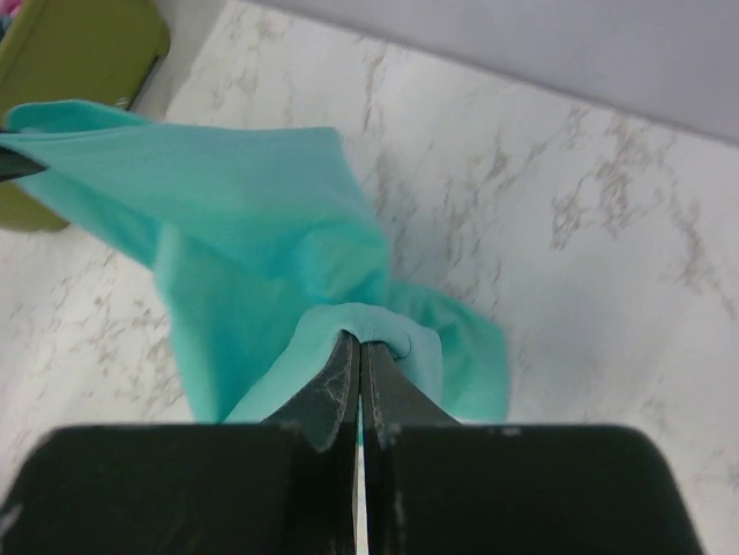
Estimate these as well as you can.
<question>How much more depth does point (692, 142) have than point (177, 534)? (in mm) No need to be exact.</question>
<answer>353 millimeters</answer>
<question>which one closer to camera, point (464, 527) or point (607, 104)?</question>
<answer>Point (464, 527)</answer>
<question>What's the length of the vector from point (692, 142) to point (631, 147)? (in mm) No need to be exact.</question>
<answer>46 millimeters</answer>
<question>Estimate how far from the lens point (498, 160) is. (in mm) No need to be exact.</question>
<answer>432 millimeters</answer>
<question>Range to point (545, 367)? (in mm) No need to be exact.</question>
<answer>389 millimeters</answer>
